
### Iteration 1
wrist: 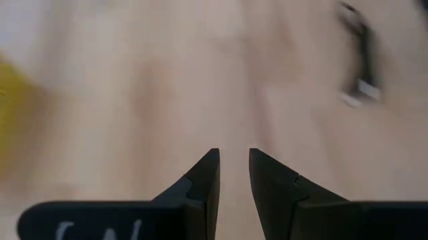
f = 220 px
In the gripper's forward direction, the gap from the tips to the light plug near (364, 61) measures 145 mm.
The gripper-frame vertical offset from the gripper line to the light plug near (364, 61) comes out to 38 mm up.

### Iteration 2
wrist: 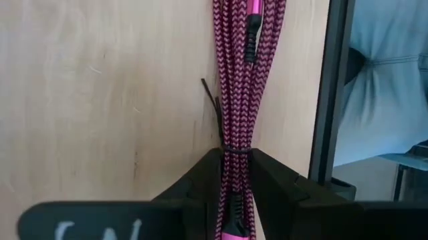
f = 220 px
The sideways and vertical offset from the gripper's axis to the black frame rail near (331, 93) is 63 mm right and 26 mm up.
